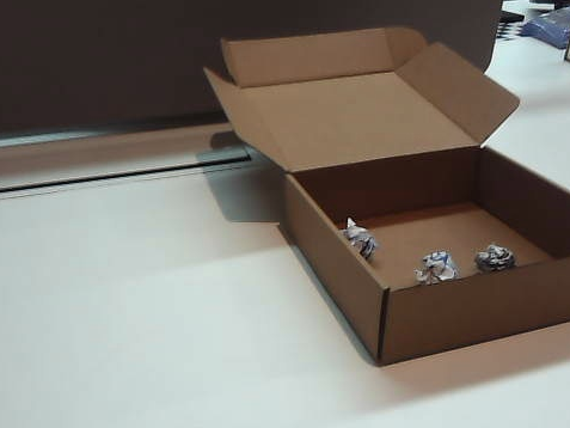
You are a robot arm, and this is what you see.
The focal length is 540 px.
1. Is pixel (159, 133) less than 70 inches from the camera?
yes
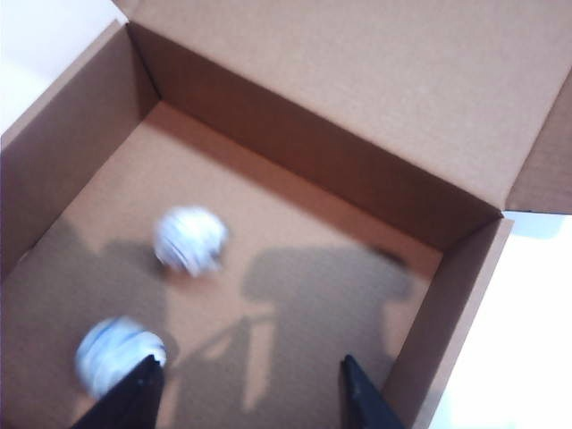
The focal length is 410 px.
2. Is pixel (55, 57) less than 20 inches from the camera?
yes
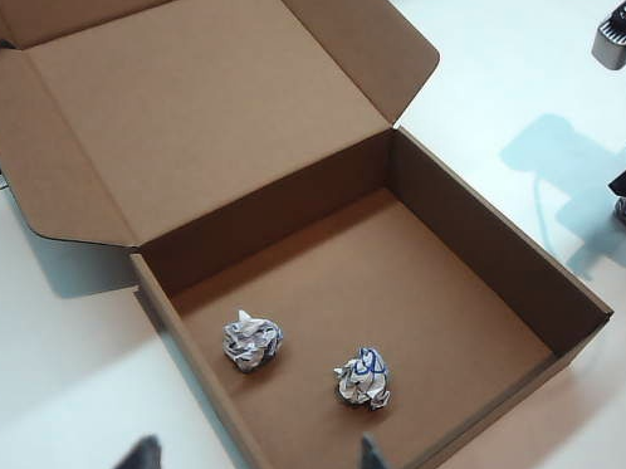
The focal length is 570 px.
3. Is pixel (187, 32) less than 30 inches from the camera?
yes
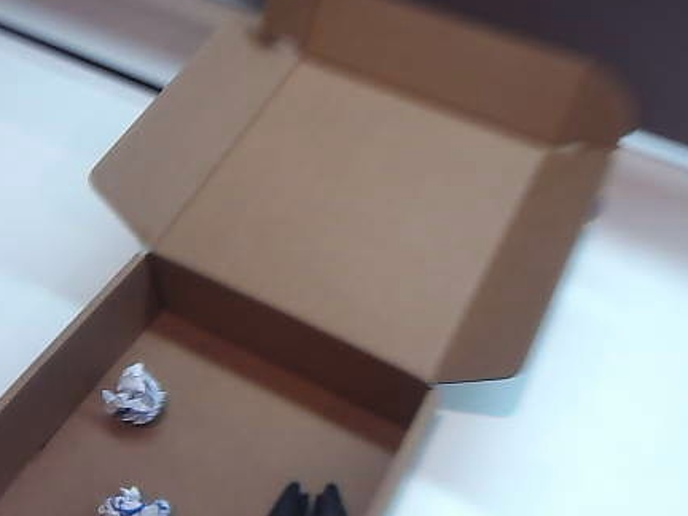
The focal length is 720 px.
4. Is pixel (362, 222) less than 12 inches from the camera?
no
